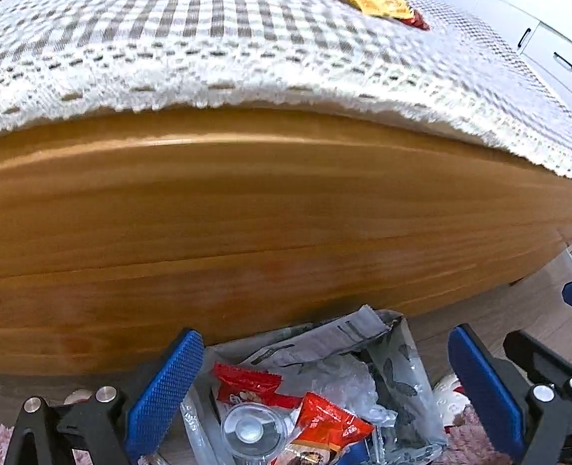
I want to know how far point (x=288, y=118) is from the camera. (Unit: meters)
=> Roughly 0.127 meters.
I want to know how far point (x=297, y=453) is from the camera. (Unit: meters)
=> 0.225 meters or so.
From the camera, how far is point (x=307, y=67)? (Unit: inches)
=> I'd say 4.6 inches.
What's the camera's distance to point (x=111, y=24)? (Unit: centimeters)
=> Maybe 9.7 centimeters.
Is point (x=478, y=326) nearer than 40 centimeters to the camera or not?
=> no
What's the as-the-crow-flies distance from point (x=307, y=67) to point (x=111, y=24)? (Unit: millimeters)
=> 94 millimeters or so.
